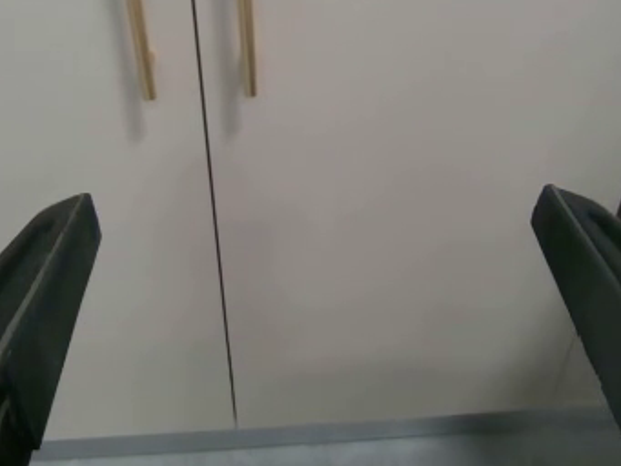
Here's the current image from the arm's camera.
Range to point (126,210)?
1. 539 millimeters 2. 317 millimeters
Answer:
1
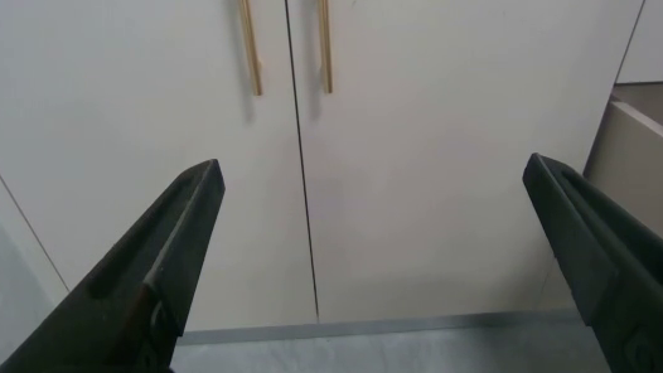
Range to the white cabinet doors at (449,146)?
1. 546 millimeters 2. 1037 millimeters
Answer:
1
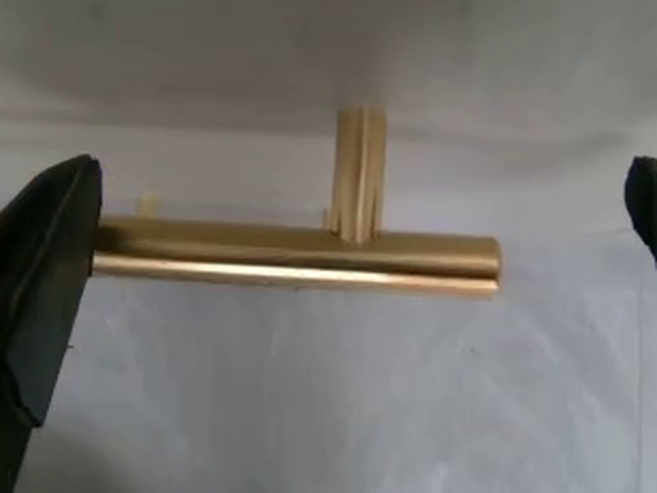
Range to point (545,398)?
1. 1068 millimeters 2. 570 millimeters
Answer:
2
